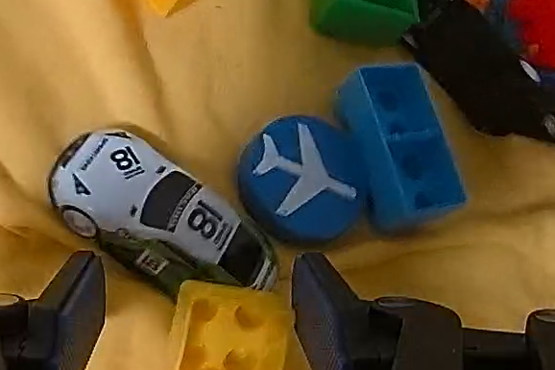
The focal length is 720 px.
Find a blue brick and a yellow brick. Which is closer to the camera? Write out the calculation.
Blue brick: pixel (400, 160), depth ≈ 20.8 cm
Yellow brick: pixel (222, 365), depth ≈ 14.9 cm
Depths: 14.9 < 20.8
Answer: yellow brick
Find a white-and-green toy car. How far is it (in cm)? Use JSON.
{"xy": [165, 208], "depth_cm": 17.0}
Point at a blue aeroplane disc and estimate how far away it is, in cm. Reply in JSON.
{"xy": [299, 178], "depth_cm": 20.1}
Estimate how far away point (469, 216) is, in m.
0.23
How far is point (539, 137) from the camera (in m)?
0.21
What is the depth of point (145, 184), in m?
0.17
